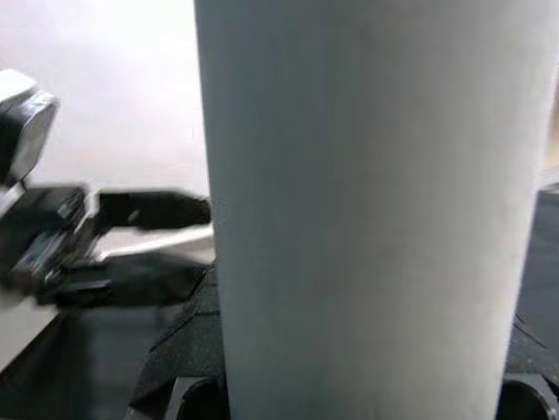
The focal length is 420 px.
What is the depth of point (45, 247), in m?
0.22
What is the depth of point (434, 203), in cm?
4.8
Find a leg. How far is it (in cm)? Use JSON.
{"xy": [378, 201], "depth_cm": 4.7}
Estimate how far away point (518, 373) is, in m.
0.06
